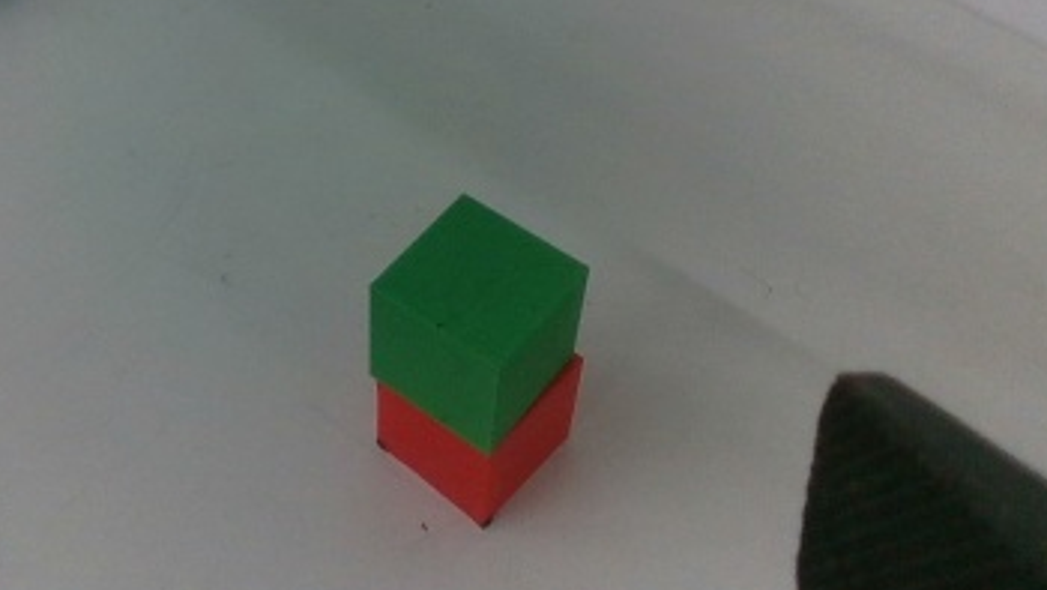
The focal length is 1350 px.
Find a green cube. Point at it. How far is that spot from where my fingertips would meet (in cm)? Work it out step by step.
Where the fingertips would meet: pixel (399, 477), depth ≈ 11.9 cm
Green cube: pixel (480, 295), depth ≈ 41.4 cm
Ahead = object depth - fingertip depth = 41.4 - 11.9 = 29.5 cm
Right of the fingertips ≈ 4.1 cm
Down from the fingertips ≈ 2.3 cm
Total distance = sqrt(ahead^2 + right^2 + down^2) = sqrt(29.5^2 + 4.1^2 + 2.3^2) = 29.9 cm
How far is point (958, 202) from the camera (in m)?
0.57
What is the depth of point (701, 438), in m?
0.49
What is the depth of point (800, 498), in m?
0.48
